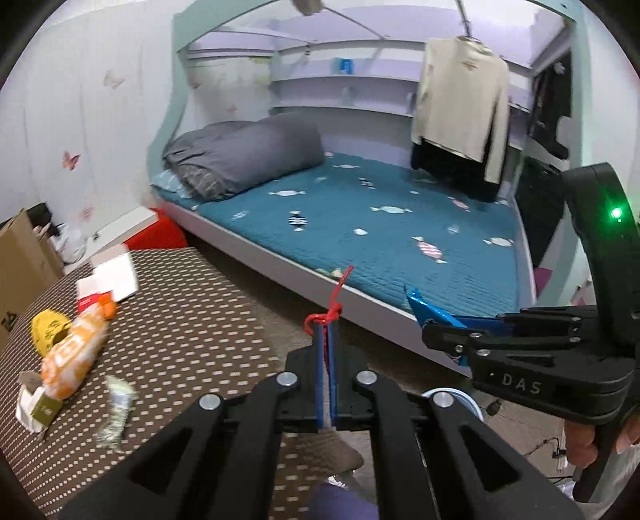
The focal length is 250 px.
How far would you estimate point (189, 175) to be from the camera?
1.006 m

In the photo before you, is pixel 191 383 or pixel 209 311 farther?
pixel 209 311

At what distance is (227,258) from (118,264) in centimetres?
121.9

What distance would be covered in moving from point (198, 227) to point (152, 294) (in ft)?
3.142

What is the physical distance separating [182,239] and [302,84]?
1454mm

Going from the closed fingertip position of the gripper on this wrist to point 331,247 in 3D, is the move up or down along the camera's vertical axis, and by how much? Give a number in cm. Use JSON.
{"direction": "up", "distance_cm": 10.0}

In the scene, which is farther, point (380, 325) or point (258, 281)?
point (258, 281)

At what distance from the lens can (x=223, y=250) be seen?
1.037 meters

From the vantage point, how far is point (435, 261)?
73.4 centimetres

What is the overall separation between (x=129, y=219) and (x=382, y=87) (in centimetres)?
176.2

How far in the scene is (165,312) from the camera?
23.0cm

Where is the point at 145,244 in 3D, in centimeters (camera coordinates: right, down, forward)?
(-94.4, -12.0, 106.4)

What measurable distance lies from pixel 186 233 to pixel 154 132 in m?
0.713

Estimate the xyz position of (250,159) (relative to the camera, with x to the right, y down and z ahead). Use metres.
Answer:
(-0.358, -0.534, 1.107)

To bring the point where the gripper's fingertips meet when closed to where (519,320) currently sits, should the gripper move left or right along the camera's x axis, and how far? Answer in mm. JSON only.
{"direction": "right", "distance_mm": 139}

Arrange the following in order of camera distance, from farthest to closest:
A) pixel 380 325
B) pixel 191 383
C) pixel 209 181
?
pixel 209 181 → pixel 380 325 → pixel 191 383

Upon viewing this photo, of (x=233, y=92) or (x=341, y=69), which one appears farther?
(x=233, y=92)

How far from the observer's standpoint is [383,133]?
147.0 cm

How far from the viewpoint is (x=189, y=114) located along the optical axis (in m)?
1.233

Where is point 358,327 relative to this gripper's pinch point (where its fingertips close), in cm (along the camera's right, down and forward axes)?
(15.8, 23.1, 92.0)

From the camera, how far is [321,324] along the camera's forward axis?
0.116 m

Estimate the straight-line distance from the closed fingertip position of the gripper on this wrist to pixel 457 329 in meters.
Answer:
0.085

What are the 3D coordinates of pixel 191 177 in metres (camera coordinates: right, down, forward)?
(-0.627, -0.427, 1.002)

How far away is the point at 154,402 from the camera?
0.151m

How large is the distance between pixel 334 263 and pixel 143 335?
0.579 meters

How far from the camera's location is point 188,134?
1196mm

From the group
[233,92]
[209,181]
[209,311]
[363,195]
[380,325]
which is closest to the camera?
[209,311]
